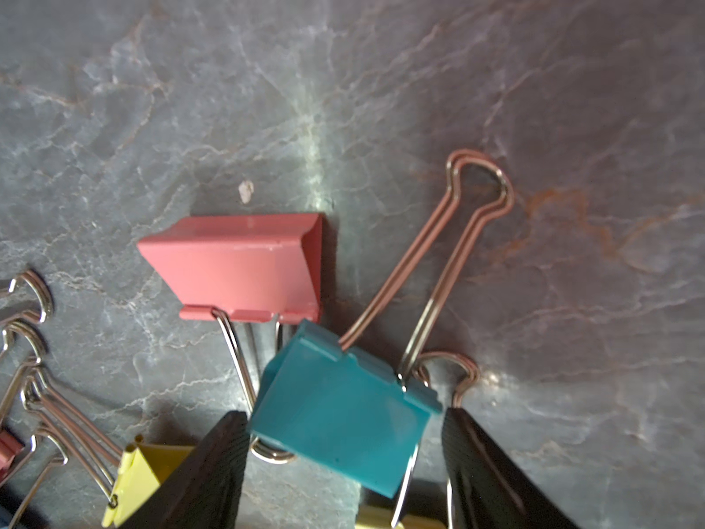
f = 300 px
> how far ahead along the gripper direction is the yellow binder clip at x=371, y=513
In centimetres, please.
0.6 centimetres
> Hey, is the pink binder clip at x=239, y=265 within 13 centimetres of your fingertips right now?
yes
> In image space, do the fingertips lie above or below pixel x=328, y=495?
above
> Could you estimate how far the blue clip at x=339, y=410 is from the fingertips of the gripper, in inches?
0.3 inches
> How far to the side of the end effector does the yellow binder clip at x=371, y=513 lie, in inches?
right: 0.5 inches
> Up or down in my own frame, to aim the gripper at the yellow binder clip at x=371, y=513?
down
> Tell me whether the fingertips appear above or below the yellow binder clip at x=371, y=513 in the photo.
above
